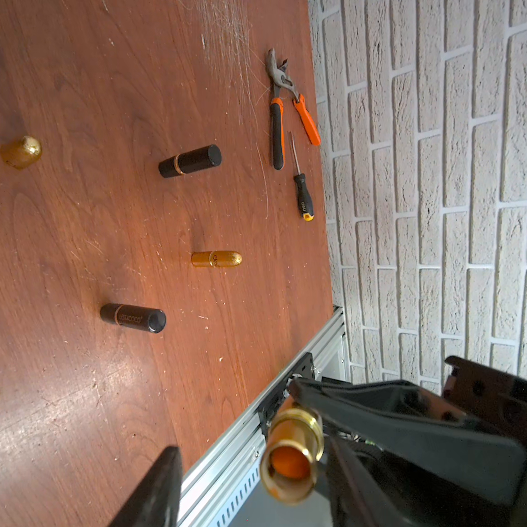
Prompt: how much left or right till im lined up with the gold-banded tube @ x=224, y=258
(1) 4.1 centimeters to the left (2) 4.1 centimeters to the right
Response: (1) 4.1 centimeters to the left

Prompt: Given the gripper's current pointing direction, how far ahead of the fingertips is the gold-banded tube @ x=224, y=258?
(1) 27.9 centimeters (2) 83.9 centimeters (3) 145.6 centimeters (4) 48.3 centimeters
Response: (1) 27.9 centimeters

